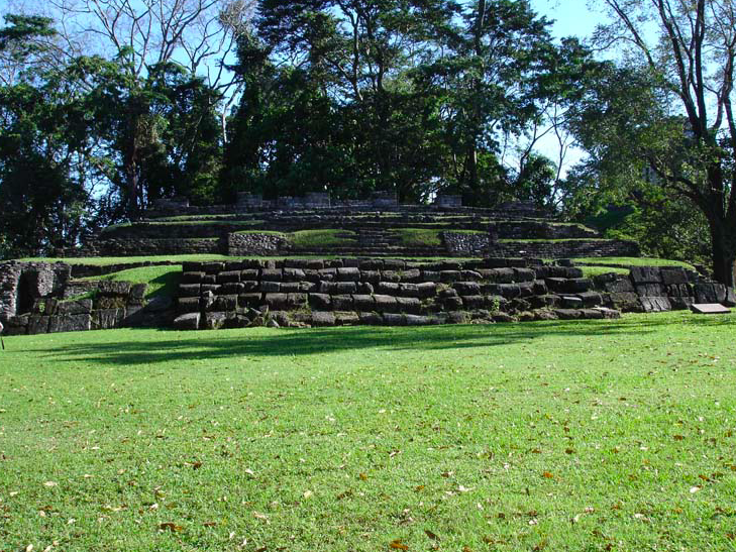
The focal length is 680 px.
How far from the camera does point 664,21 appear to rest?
1980cm

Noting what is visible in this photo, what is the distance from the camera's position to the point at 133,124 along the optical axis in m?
35.6

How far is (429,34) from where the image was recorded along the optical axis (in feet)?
118

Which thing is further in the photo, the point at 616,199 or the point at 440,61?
the point at 440,61

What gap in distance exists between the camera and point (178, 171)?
39018 mm

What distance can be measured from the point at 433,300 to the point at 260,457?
10.9 m

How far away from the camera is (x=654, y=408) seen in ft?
18.2

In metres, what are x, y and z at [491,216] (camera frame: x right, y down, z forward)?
(5.00, -2.42, 27.44)

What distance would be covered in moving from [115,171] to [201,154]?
4.84 meters

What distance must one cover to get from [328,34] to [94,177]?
14934mm

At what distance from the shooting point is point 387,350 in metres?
9.72

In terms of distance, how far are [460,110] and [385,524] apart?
104 feet

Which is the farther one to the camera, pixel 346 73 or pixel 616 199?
pixel 346 73

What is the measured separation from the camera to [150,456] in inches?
190

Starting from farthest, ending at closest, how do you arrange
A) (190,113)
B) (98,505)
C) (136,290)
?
(190,113)
(136,290)
(98,505)

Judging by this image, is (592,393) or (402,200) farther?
(402,200)

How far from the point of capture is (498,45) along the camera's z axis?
37.0 m

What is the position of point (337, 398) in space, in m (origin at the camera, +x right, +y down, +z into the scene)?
(-0.29, 1.15, 6.41)

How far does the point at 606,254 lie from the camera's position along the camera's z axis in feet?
75.1

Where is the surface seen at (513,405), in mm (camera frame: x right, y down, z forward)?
(1261, 1121, 5870)

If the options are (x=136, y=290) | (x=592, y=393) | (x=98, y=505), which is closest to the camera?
(x=98, y=505)

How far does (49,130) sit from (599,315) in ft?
98.3

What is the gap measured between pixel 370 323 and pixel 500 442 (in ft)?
30.9
